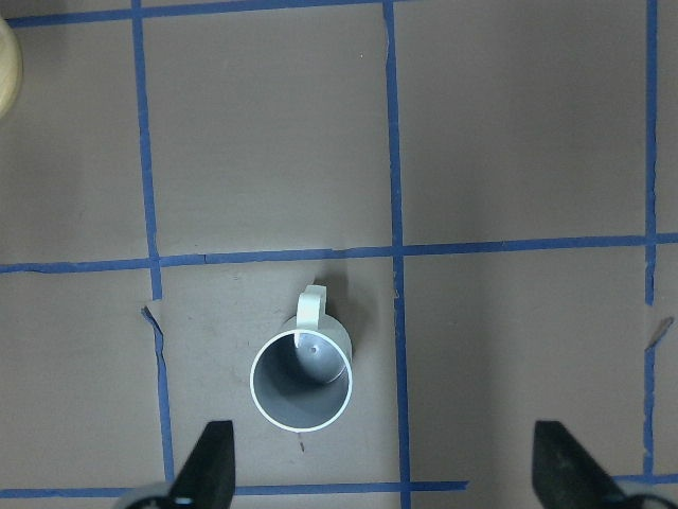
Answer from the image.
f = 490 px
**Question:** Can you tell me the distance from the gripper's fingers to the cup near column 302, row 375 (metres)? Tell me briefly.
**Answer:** Looks like 0.335 metres.

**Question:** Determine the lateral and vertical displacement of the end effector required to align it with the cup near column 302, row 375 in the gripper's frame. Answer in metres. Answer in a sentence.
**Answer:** The gripper should go 0.054 metres to the left and 0.097 metres down.

